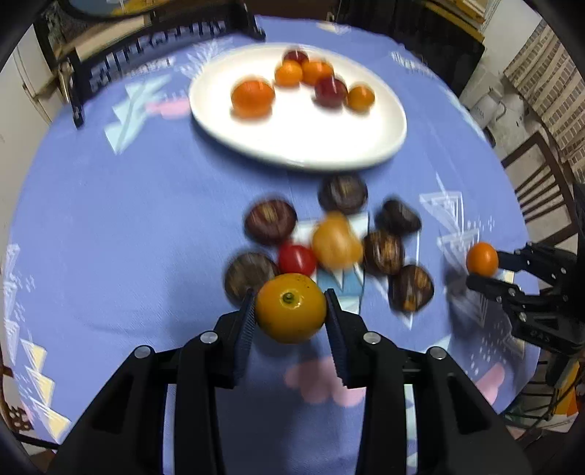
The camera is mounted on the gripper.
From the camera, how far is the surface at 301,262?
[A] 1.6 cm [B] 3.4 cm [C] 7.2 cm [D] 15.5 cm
D
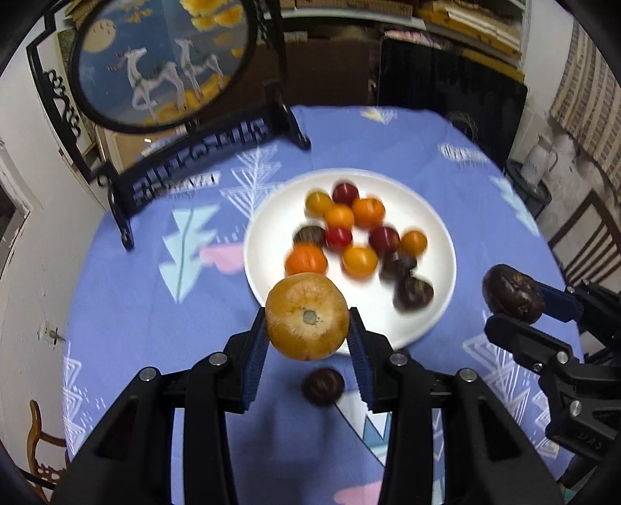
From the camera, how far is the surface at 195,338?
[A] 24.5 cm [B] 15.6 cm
A
